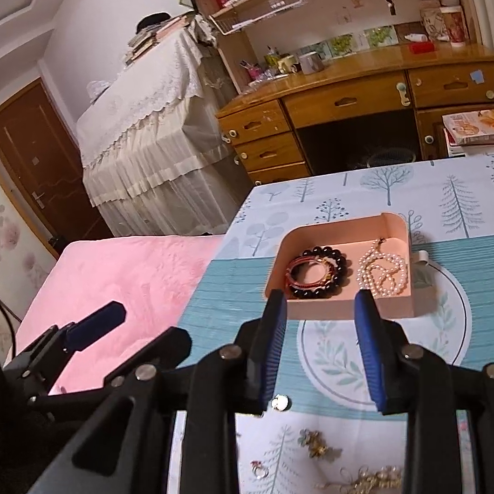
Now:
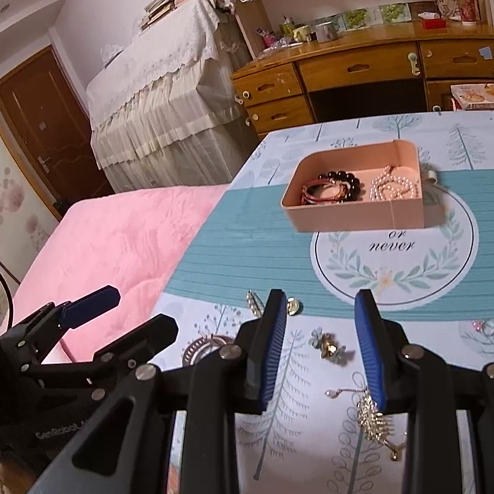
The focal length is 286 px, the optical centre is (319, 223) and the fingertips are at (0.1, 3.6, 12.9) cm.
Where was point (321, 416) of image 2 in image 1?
out of view
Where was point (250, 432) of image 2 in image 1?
out of view
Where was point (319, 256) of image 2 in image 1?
[306, 348]
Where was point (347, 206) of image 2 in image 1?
[332, 302]
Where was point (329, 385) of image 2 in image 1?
[318, 479]
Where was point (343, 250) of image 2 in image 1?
[329, 342]
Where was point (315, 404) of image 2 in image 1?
out of view
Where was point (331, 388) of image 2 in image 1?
[320, 482]
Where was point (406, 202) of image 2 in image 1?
[394, 298]
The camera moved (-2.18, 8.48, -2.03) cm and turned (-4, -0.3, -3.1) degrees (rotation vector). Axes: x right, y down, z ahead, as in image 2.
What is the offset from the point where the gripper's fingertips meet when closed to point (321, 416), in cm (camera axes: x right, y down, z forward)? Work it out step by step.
Match in image 1: out of view, so can't triangulate
Depth ≈ 21.0 cm
Right of the camera ≈ 0.1 cm
Down from the camera ≈ 17.1 cm
From the fingertips = (right, down, depth) − fingertips = (0.1, 17.1, 21.0) − (0.1, 3.6, 12.9) = (0.0, 13.5, 8.1) cm
Between the fingers? no
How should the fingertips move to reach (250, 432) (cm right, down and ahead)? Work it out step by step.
Match in image 1: out of view, so can't triangulate
Depth ≈ 21.1 cm
Right of the camera ≈ -6.6 cm
Down from the camera ≈ 19.9 cm
From the fingertips = (right, down, depth) − fingertips = (-6.6, 19.9, 21.1) − (0.1, 3.6, 12.9) = (-6.7, 16.3, 8.2) cm
Between the fingers? no
